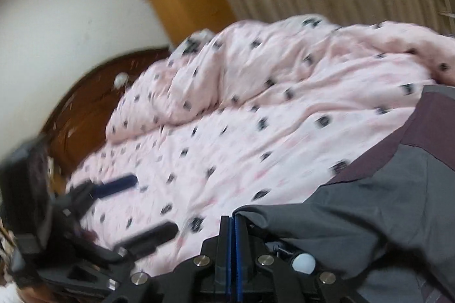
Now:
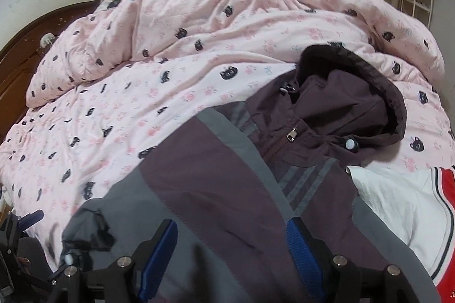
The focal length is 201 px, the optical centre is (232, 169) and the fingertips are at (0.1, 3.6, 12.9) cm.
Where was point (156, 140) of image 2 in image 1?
[268, 182]
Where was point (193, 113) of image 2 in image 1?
[298, 159]
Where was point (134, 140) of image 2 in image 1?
[243, 181]
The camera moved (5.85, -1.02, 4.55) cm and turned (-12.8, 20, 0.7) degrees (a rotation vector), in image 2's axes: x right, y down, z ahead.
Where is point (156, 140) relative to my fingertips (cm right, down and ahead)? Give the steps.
In image 1: (268, 182)
Lens distortion: too large to triangulate
Estimated depth ≈ 30.3 cm
Right of the camera ≈ -12.1 cm
Down from the camera ≈ -4.7 cm
From the fingertips = (right, down, depth) − fingertips = (-12.1, -4.7, 30.3) − (0.1, 3.6, 12.9) = (-12.2, -8.3, 17.4) cm
Would the fingertips close on that exact spot? no
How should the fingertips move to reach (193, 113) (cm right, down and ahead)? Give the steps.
In image 1: (298, 159)
Lens distortion: too large to triangulate
Estimated depth ≈ 32.0 cm
Right of the camera ≈ -6.3 cm
Down from the camera ≈ -9.3 cm
From the fingertips = (right, down, depth) − fingertips = (-6.3, -9.3, 32.0) − (0.1, 3.6, 12.9) = (-6.4, -12.9, 19.1) cm
Would the fingertips close on that exact spot? no
